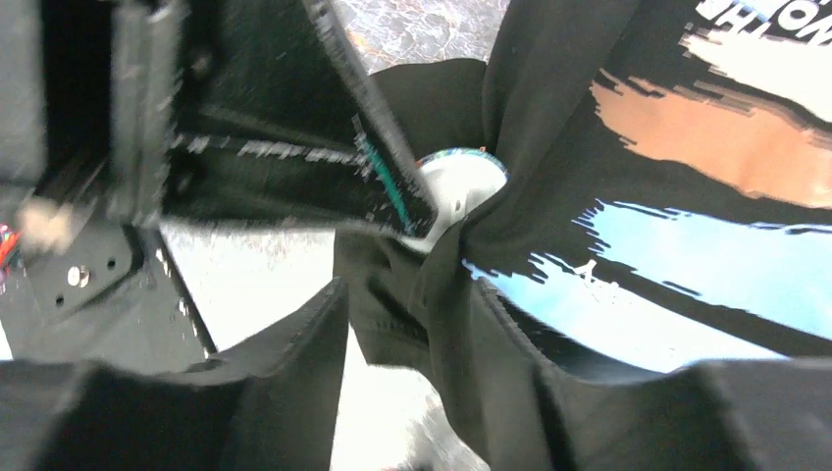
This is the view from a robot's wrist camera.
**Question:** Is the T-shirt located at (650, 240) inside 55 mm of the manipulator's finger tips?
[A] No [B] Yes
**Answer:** A

